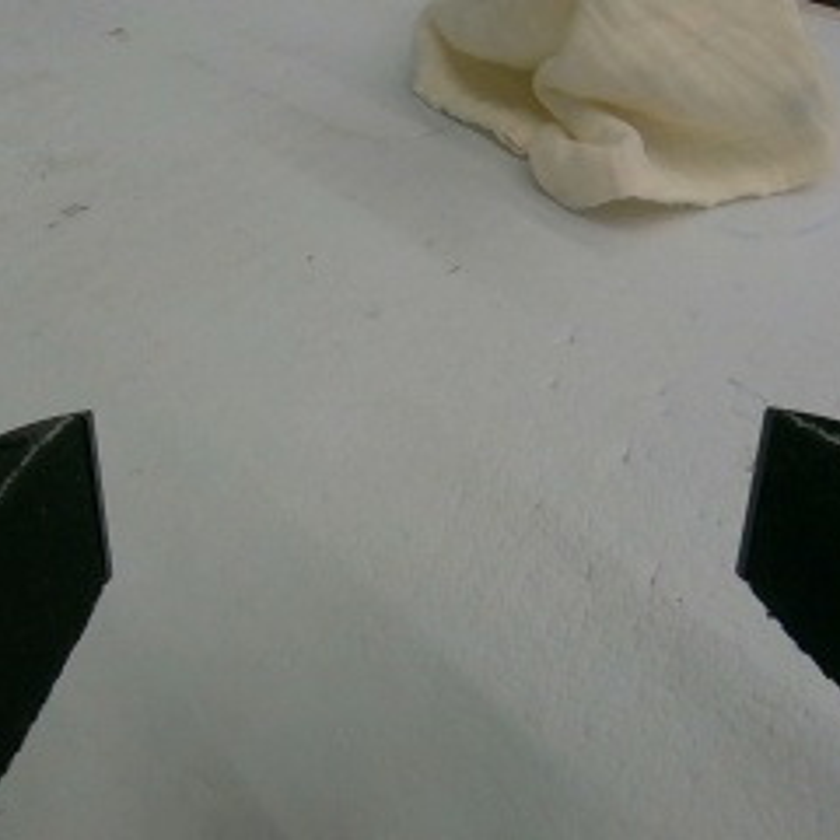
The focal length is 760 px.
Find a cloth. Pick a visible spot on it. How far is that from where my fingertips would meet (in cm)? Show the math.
Where the fingertips would meet: pixel (402, 463), depth ≈ 11.2 cm
Cloth: pixel (659, 103), depth ≈ 24.2 cm
Forward = object depth - fingertip depth = 24.2 - 11.2 = 13.0 cm
Right of the fingertips ≈ 9.3 cm
Down from the fingertips ≈ -10.7 cm
Straight-line distance = √(forward² + right² + down²) = √(13.0² + 9.3² + (-10.7)²) = 19.2 cm
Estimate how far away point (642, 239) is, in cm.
24.2
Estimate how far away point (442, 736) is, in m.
0.139
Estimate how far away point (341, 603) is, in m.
0.156
